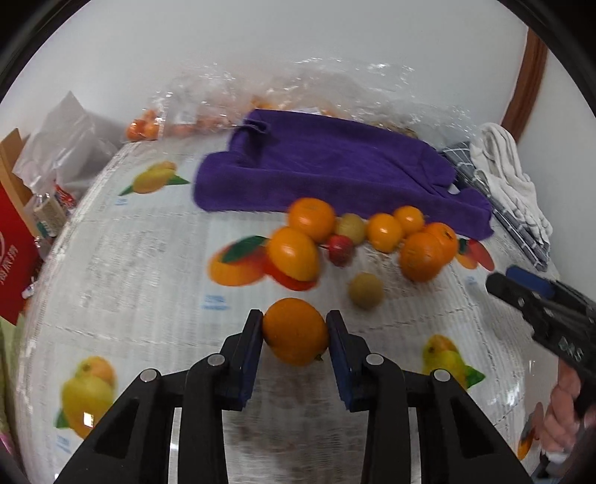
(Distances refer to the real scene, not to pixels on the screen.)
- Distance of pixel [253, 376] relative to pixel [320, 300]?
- 3.4 in
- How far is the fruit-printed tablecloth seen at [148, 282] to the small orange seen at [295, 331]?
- 4.7 in
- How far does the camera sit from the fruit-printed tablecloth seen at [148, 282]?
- 5.7 in
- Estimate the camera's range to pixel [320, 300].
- 6.2 in
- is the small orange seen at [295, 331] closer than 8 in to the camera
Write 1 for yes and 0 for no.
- 1
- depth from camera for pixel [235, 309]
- 5.7 in
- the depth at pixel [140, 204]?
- 7.6 in
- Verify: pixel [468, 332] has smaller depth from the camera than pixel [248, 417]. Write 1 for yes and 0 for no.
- 0
